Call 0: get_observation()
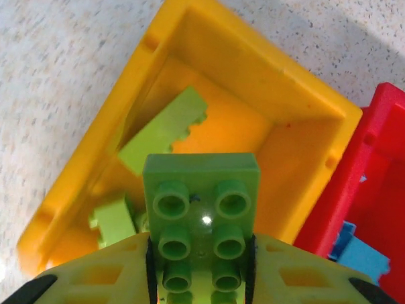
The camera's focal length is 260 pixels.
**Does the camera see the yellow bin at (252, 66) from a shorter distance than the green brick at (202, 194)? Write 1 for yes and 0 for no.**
0

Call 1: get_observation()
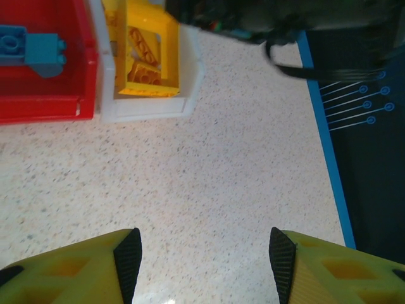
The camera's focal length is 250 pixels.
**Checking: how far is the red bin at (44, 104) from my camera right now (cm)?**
About 22.6 cm.

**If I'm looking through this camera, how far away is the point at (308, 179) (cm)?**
About 52.4 cm.

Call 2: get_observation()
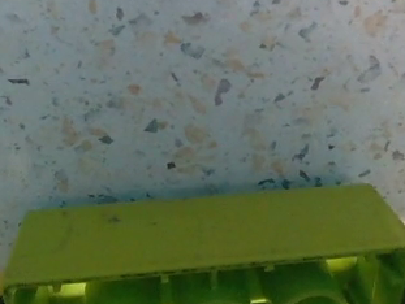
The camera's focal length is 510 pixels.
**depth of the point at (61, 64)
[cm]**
About 8.4 cm.

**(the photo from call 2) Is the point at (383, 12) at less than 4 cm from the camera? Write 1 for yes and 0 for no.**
0

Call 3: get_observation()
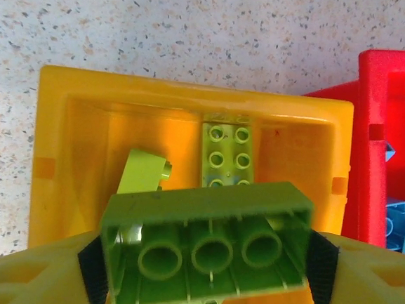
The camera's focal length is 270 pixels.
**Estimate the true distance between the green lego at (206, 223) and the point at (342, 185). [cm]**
About 6.3 cm.

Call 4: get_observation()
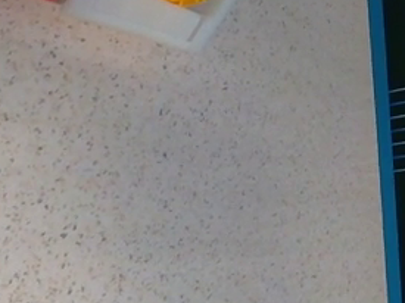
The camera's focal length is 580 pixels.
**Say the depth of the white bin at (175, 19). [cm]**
About 39.8 cm.

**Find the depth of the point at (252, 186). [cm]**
About 51.0 cm.

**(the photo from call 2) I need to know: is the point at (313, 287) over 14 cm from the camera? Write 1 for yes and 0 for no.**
0

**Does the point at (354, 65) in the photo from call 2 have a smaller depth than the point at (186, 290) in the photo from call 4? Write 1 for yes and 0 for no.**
1

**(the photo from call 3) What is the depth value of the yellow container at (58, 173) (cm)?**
About 9.4 cm.

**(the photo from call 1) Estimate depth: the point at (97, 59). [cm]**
About 22.8 cm.

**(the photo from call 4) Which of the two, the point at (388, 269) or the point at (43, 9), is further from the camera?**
The point at (388, 269).

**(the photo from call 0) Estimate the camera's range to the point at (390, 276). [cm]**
About 20.8 cm.

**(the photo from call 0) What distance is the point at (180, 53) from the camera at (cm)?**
About 17.8 cm.

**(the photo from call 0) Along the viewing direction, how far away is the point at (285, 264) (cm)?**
About 6.8 cm.

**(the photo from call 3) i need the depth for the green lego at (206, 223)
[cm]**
About 8.4 cm.

